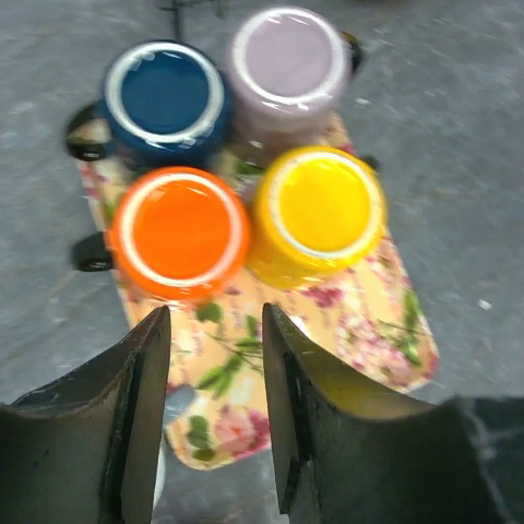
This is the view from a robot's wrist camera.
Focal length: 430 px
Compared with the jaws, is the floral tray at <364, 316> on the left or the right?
right
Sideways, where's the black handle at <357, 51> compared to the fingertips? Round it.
About 11 cm to the right.
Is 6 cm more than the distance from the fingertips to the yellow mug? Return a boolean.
false
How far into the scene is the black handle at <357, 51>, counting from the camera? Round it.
33 cm.
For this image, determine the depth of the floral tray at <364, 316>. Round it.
About 34 cm.
